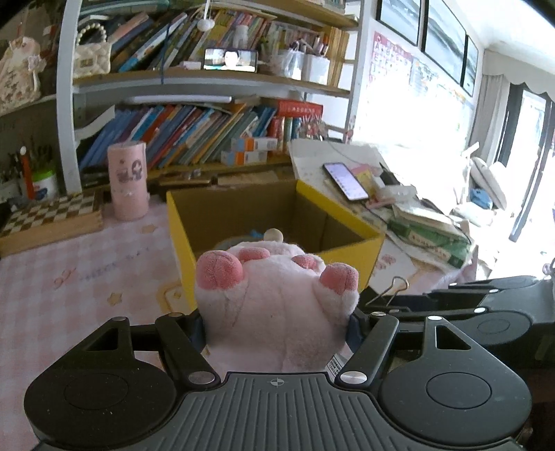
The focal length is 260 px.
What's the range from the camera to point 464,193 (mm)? about 1999 mm
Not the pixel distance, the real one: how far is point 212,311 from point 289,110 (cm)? about 91.0 cm
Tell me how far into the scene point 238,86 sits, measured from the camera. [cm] about 78.1 cm
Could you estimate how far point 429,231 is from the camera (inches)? about 21.7 in
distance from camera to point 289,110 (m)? about 0.863 m
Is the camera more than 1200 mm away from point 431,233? nope
